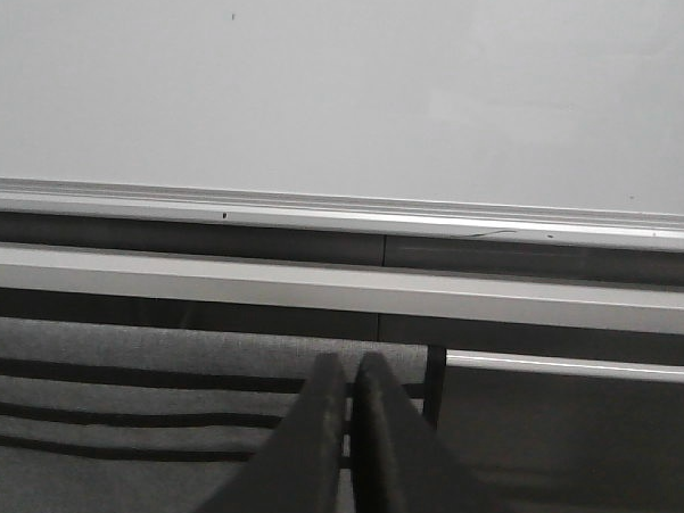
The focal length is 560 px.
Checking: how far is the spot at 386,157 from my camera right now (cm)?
26 cm.
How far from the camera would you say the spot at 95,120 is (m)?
0.26 m.
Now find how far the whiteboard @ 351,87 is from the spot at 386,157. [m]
0.04 m.
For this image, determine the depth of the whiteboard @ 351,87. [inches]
10 in.
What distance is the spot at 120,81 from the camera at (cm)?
25 cm.
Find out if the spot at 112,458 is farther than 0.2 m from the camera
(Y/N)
Y.
